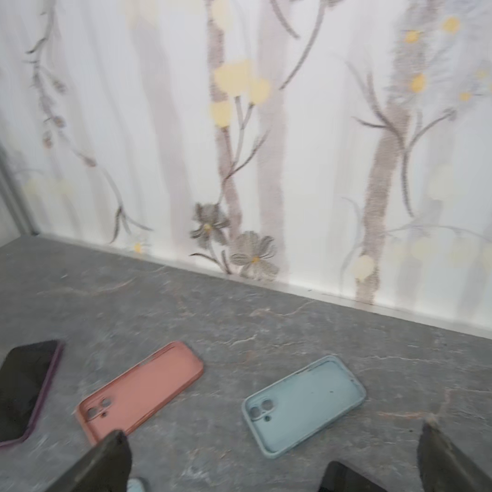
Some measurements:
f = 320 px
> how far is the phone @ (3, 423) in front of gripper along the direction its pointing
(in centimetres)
20 centimetres
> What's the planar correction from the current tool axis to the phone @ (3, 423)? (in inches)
13 inches left; 9 inches down
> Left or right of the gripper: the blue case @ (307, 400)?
right
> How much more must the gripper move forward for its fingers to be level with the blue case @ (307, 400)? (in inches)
9 inches
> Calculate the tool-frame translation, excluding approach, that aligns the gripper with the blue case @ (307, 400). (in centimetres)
5 centimetres right; 24 centimetres down
